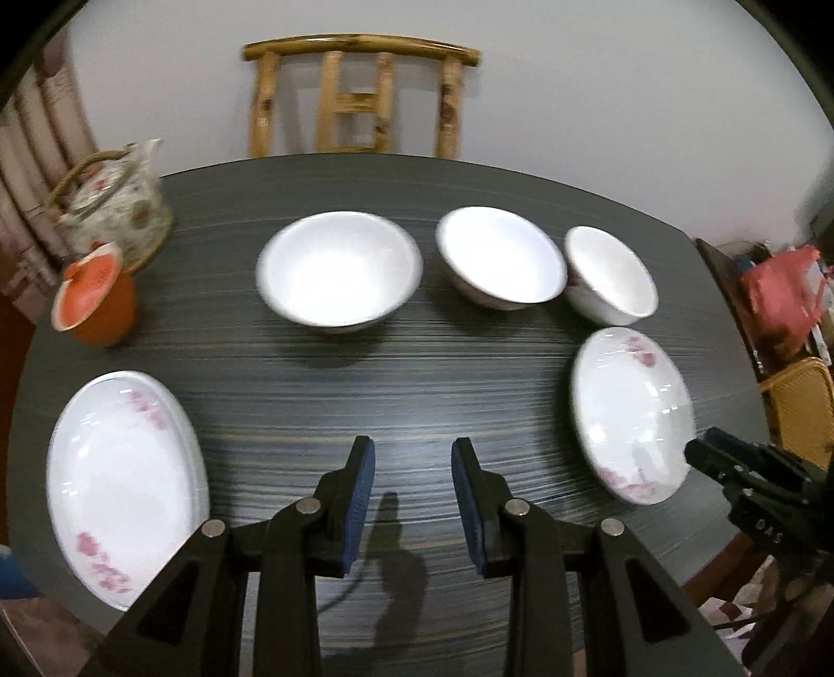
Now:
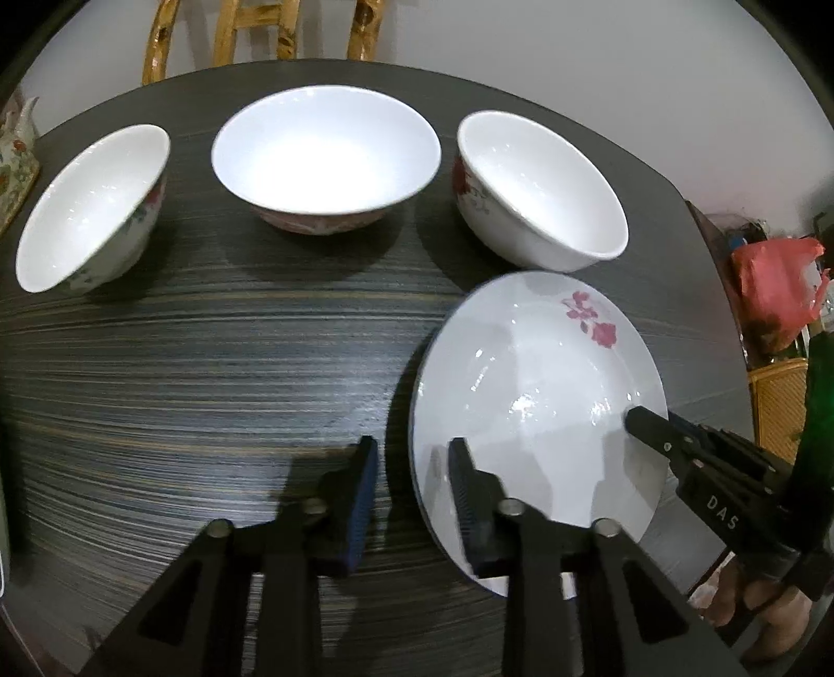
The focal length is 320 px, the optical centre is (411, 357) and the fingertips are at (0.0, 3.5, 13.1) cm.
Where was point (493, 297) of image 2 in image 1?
[589, 349]
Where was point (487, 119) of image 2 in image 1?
[580, 235]
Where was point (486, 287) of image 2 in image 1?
[586, 342]
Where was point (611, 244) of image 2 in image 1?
[647, 305]
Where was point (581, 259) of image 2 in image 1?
[634, 317]
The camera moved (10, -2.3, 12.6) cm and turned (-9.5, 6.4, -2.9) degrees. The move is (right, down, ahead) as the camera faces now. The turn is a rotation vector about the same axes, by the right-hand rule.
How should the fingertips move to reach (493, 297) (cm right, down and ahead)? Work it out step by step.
In image 1: (589, 349)
Lens distortion: too large to triangulate
Depth ≈ 14.9 cm
Right of the camera = (x - centre x) * depth / focal length = (493 - 411) * 14.9 / 320 = 3.8 cm
Down from the camera = (y - centre y) * depth / focal length = (297 - 357) * 14.9 / 320 = -2.8 cm
Offset = (right, down, depth) - fingertips = (3.8, -2.8, 14.9) - (0.0, 3.5, 13.1) = (3.8, -6.3, 1.8) cm
Between the fingers? no
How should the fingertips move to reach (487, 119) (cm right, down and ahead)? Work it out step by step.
In image 1: (580, 235)
Lens distortion: too large to triangulate
Depth ≈ 14.8 cm
Right of the camera ≈ 4.5 cm
Down from the camera ≈ -14.2 cm
Offset = (right, down, depth) - fingertips = (4.5, -14.2, 14.8) - (0.0, 3.5, 13.1) = (4.5, -17.7, 1.7) cm
Between the fingers? no
